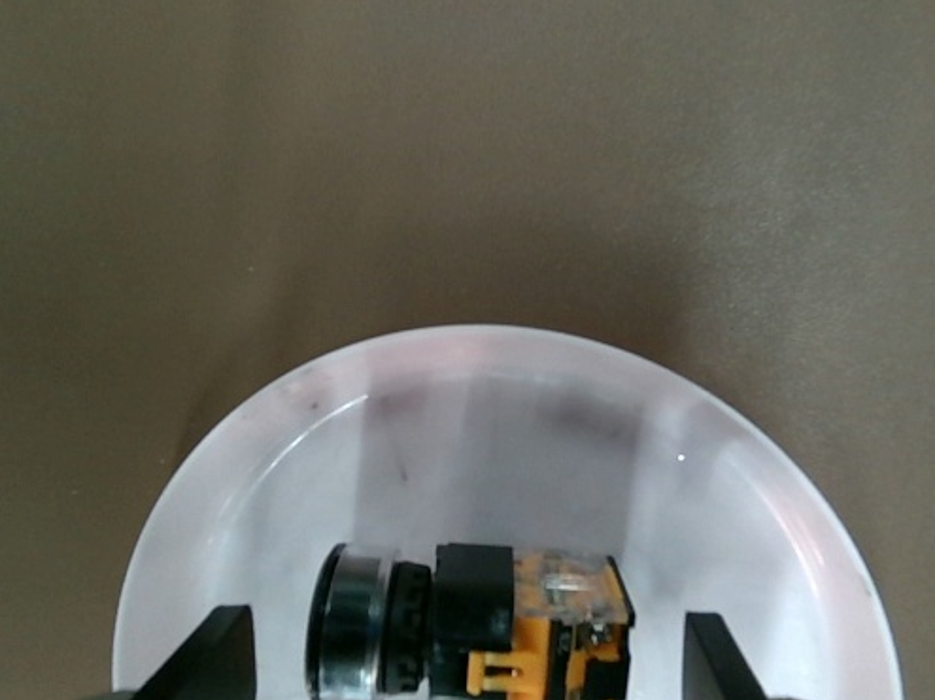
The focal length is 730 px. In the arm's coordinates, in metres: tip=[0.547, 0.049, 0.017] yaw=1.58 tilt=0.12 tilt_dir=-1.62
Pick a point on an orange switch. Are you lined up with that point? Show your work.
Orange switch: at (475, 644)
Spot straight below the gripper: (476, 629)
Error right in the image ≈ 0.002 m
Error up in the image ≈ 0.005 m (measured parallel to the ground, though from here the point appears below the landing spot)
Image right, in the arm's axes = (cos(yaw), sin(yaw)) = (cos(1.58), sin(1.58)) = (-0.009, 1.000)
Image up, in the arm's axes = (-sin(yaw), cos(yaw)) = (-1.000, -0.009)
Move = error right × image right + error up × image up = 0.002 × (-0.009, 1.000) + 0.005 × (-1.000, -0.009) = (-0.005, 0.002) m
Target = tip + move = (0.547, 0.049) + (-0.005, 0.002) = (0.542, 0.051) m
Distance to move = √((-0.005)² + 0.002²) = 0.005 m
Lined up (within 0.02 m)? 0.005 < 0.02, so yes
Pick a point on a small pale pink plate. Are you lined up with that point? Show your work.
Small pale pink plate: at (255, 474)
Spot straight below the gripper: (476, 629)
Error right in the image ≈ -0.058 m
Error up in the image ≈ 0.031 m
Image right, in the arm's axes = (cos(yaw), sin(yaw)) = (cos(1.58), sin(1.58)) = (-0.009, 1.000)
Image up, in the arm's axes = (-sin(yaw), cos(yaw)) = (-1.000, -0.009)
Move = error right × image right + error up × image up = -0.058 × (-0.009, 1.000) + 0.031 × (-1.000, -0.009) = (-0.030, -0.058) m
Target = tip + move = (0.547, 0.049) + (-0.030, -0.058) = (0.517, -0.009) m
Distance to move = √((-0.030)² + (-0.058)²) = 0.065 m
Lined up (within 0.02 m)? 0.065 ≥ 0.02, so no
